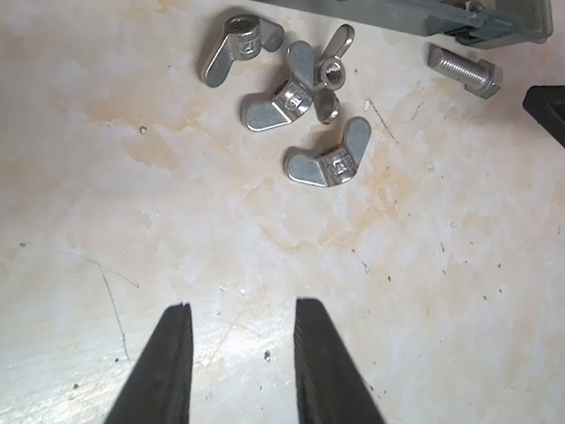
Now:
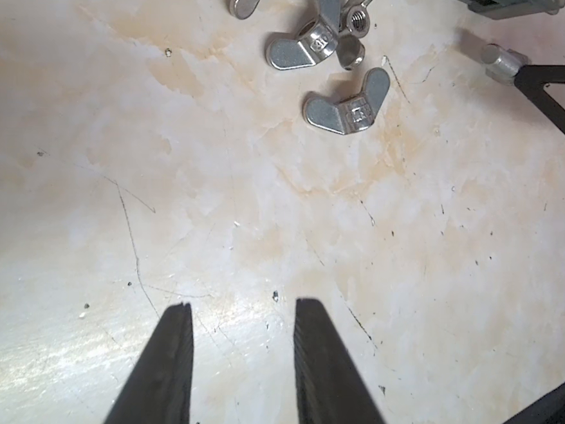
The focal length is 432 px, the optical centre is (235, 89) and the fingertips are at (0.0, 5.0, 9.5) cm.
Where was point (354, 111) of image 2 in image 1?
[335, 164]
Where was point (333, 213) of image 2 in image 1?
[323, 265]
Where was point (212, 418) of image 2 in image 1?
out of view
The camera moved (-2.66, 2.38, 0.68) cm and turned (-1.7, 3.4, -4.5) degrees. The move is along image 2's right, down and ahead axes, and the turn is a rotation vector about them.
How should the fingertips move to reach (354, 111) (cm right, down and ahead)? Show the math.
Match in image 1: (335, 164)
Lens distortion: small
Without the rotation = (335, 164) rotated by (1.7, -3.4, 4.5) degrees = (302, 157)
Disparity in x = 302 - 354 = -52 px
Pixels from centre = 302 - 235 = 67 px
Depth = (focal length × move right - pixels from centre × move ahead) / disparity = (432 × (-2.66) - 67 × 0.68) / (-52) = (-1149.12 - 45.56) / (-52) = -1194.68 / (-52) = 23.0 cm
Right of the camera = (x - centre x) × depth / focal length = (354 - 235) × 23.0 / 432 = 6.3 cm
Down from the camera = (y - centre y) × depth / focal length = (111 - 89) × 23.0 / 432 = 1.2 cm
From the fingertips = (right, down, depth) - fingertips = (6.3, 1.2, 23.0) - (0.0, 5.0, 9.5) = (6.3, -3.8, 13.5) cm
Between the fingers? no
